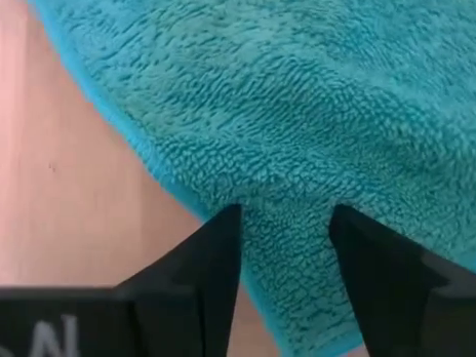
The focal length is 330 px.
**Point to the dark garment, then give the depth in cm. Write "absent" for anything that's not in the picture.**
absent

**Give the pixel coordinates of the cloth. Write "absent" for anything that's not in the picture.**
x=283, y=229

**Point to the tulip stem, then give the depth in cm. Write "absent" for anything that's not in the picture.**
absent

